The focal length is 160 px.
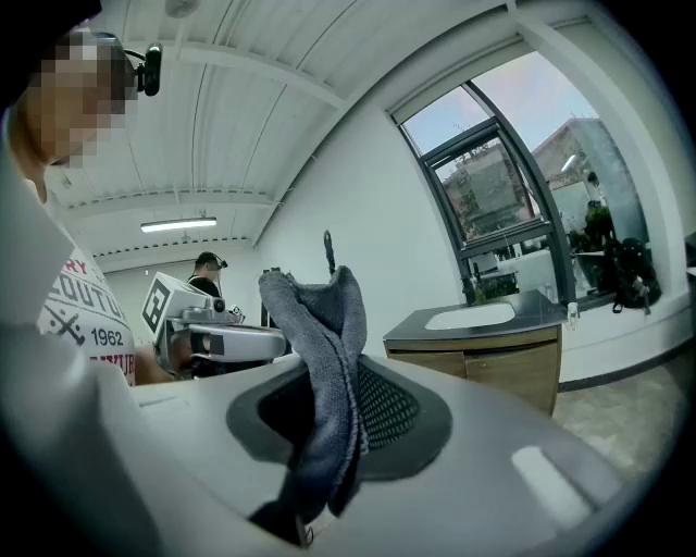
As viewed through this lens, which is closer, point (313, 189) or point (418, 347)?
point (418, 347)

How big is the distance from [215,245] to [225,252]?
0.331m

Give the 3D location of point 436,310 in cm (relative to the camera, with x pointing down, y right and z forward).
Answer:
(25.5, 63.6, 102.9)

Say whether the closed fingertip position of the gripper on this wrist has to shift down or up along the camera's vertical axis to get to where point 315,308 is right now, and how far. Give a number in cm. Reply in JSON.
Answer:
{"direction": "up", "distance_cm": 3.1}

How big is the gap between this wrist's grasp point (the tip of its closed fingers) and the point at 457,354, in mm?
682

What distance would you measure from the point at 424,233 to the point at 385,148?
0.841 metres

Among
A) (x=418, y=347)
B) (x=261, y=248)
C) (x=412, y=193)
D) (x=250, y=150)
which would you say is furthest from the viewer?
(x=261, y=248)

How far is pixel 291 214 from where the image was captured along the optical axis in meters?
2.496

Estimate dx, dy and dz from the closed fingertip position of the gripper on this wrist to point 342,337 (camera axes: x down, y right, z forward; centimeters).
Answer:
(-1.3, 0.6, -0.9)

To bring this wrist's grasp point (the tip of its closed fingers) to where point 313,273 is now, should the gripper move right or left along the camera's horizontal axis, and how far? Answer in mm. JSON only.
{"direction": "left", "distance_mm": 408}

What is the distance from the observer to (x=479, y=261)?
1.165 metres

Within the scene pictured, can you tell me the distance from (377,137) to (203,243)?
436.0 cm

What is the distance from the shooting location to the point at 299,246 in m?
2.426

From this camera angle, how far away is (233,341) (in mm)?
130

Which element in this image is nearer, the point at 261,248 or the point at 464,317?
the point at 464,317

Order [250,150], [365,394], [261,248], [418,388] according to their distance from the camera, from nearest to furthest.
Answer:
1. [418,388]
2. [365,394]
3. [250,150]
4. [261,248]

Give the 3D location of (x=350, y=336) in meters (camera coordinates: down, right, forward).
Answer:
(0.040, 0.004, 0.099)

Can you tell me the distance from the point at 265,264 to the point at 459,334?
3.934 m

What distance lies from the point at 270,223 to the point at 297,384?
3.686 metres

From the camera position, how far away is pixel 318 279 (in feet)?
7.095

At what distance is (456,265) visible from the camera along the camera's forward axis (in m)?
1.089

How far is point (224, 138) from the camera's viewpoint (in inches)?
51.75

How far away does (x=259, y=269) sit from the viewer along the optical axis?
12.974 ft

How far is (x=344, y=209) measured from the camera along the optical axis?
5.465ft

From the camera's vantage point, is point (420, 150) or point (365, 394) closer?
point (365, 394)

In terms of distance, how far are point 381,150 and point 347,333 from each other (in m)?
1.651

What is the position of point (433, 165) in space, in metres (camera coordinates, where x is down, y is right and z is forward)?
(-0.967, 0.801, 1.214)
